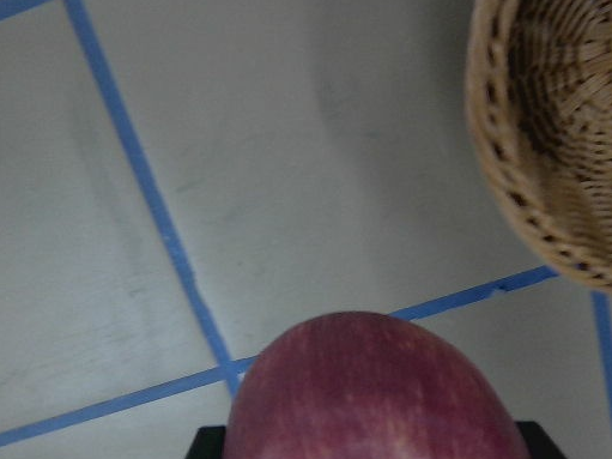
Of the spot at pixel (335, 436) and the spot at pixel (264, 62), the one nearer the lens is the spot at pixel (335, 436).
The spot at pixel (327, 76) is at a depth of 30.2 centimetres.
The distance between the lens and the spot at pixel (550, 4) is 28.4 centimetres.
